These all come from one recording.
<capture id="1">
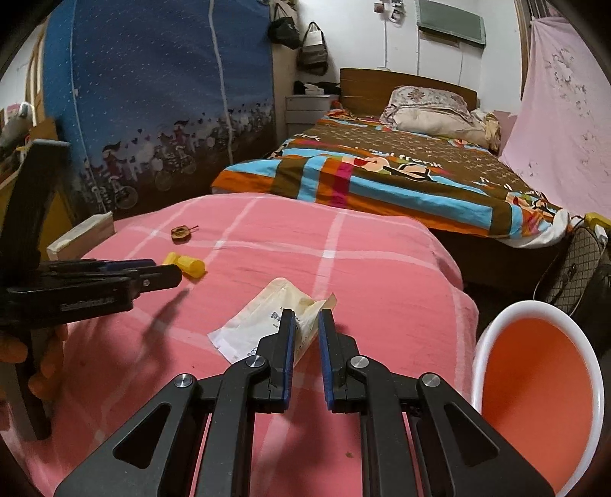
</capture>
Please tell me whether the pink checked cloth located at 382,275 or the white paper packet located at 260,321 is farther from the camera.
the pink checked cloth
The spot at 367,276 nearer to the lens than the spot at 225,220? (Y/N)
Y
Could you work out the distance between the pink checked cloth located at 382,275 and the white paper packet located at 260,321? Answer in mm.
93 millimetres
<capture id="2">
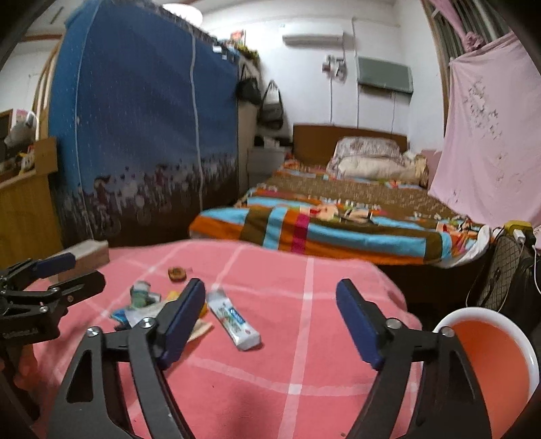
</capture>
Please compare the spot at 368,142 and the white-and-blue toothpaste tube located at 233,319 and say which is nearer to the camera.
the white-and-blue toothpaste tube located at 233,319
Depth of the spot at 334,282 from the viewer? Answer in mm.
224 millimetres
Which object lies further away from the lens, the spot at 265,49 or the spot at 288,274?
the spot at 265,49
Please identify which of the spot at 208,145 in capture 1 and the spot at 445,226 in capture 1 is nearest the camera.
the spot at 445,226 in capture 1
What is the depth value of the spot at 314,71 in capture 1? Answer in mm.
1911 millimetres
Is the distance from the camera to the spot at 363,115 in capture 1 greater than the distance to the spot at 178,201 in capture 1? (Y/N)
Y
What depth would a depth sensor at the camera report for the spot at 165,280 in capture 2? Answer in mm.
242 millimetres
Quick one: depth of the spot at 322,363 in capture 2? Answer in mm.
136 millimetres
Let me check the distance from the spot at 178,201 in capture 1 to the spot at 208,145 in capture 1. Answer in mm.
334 millimetres
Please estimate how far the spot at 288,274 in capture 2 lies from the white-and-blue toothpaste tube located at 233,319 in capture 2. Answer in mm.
96 millimetres
